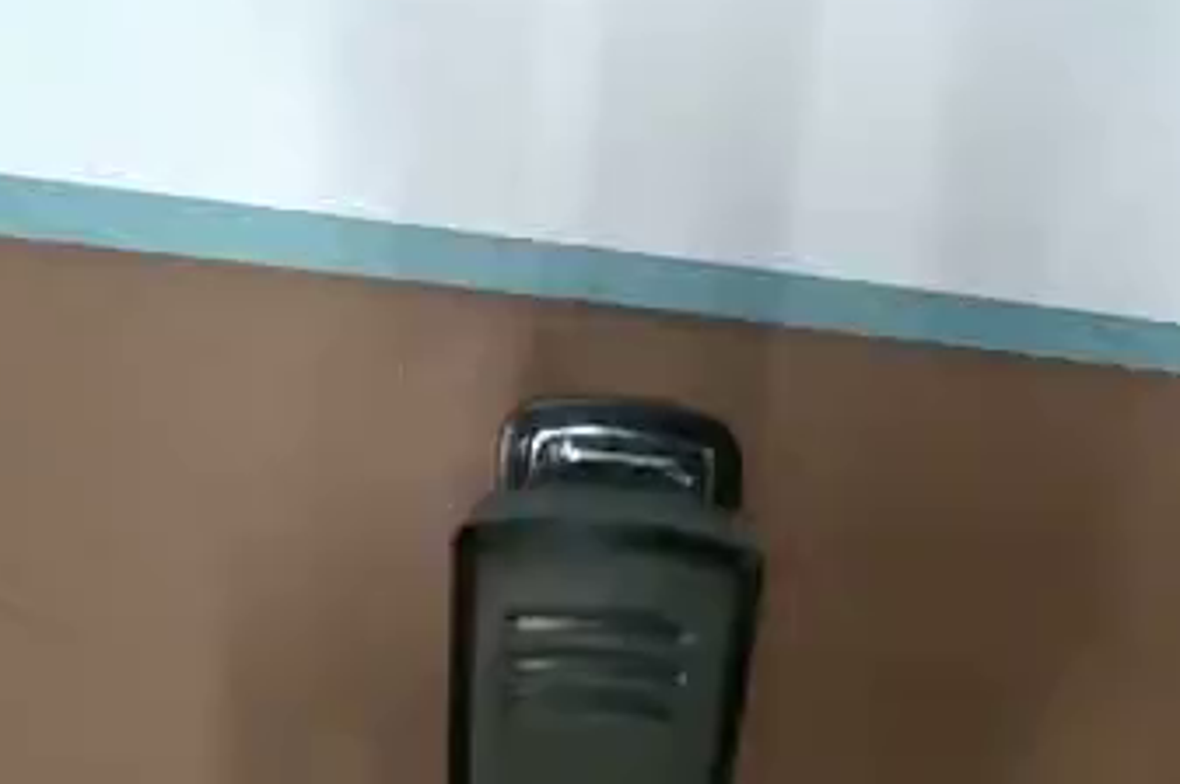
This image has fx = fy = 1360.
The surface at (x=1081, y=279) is 0.00 m above the work surface.
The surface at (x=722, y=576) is 0.07 m above the work surface.
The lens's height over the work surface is 0.22 m.
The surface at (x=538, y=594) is 0.07 m above the work surface.
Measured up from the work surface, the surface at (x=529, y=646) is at 0.07 m.
